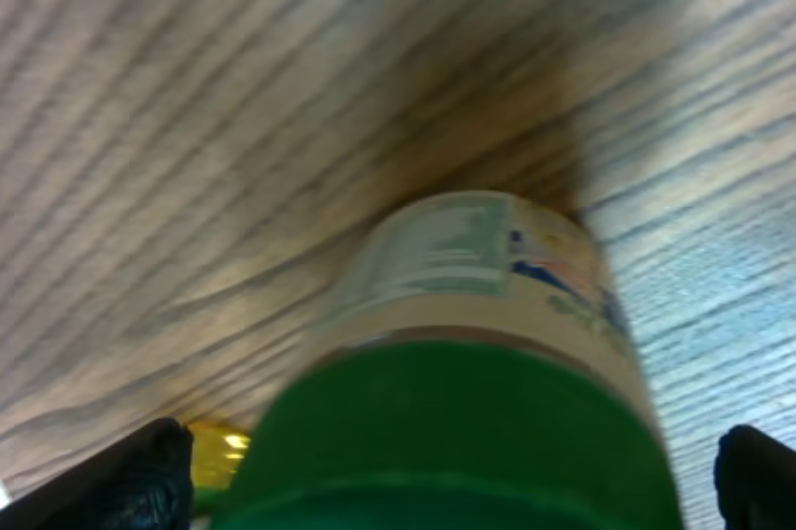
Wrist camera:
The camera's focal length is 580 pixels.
The horizontal and vertical correction to target the green-lidded jar is 0.0 inches left and 1.1 inches up.
